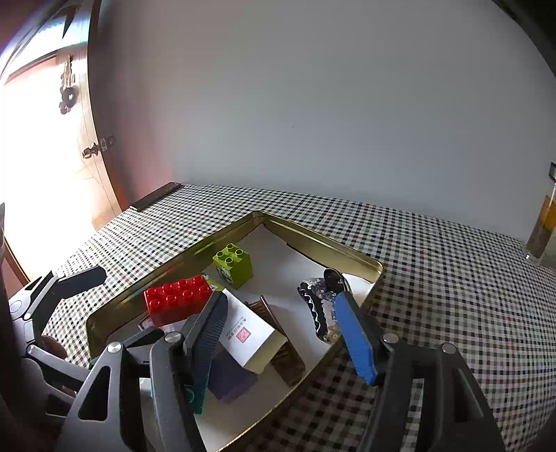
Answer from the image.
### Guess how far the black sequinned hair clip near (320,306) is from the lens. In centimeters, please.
18.6 centimeters

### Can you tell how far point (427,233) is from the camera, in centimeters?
30.5 centimeters

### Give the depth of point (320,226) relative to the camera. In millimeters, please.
348 millimeters

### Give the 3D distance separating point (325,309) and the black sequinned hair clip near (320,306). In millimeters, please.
6 millimeters

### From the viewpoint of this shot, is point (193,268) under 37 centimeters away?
Yes

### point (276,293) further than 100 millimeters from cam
Yes

